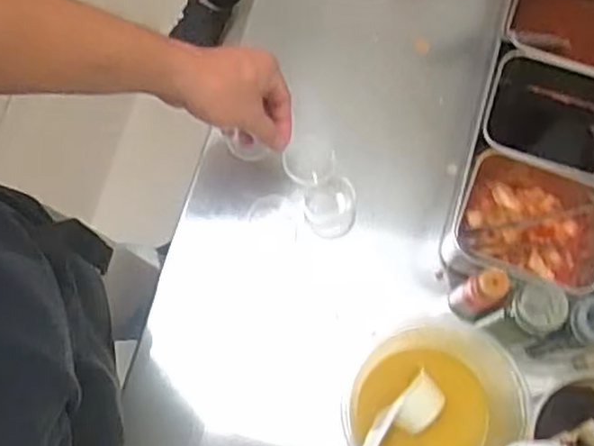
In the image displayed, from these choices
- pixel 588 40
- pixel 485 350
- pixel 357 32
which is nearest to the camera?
pixel 485 350

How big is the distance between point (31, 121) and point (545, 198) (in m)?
1.00

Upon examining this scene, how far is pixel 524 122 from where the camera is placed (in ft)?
2.38

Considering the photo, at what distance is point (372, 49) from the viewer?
113.5cm

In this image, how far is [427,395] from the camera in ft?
1.87

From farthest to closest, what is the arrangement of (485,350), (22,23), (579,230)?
(579,230) → (485,350) → (22,23)

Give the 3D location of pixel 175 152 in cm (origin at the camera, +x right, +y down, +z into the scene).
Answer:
(-23.5, -13.4, 133.2)

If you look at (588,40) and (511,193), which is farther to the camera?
(588,40)

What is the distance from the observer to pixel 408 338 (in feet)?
1.95

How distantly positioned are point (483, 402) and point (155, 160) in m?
0.91

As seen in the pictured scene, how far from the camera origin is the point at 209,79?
54.3 centimetres

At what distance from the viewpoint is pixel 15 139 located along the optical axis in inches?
51.69

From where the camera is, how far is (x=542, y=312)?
0.56 metres

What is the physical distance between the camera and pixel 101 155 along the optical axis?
1.36 m

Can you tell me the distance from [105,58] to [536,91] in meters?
0.42

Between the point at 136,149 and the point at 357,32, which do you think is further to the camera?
the point at 136,149

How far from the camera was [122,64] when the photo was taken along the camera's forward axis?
484mm

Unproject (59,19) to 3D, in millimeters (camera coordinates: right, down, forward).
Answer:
(-154, -131, 450)

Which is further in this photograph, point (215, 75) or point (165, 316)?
point (165, 316)

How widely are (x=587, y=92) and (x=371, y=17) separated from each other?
51.5cm

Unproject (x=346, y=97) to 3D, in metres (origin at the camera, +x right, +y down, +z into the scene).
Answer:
(0.079, -0.202, 1.165)

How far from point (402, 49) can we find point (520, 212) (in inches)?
19.72

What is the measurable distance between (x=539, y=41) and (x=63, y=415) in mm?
546
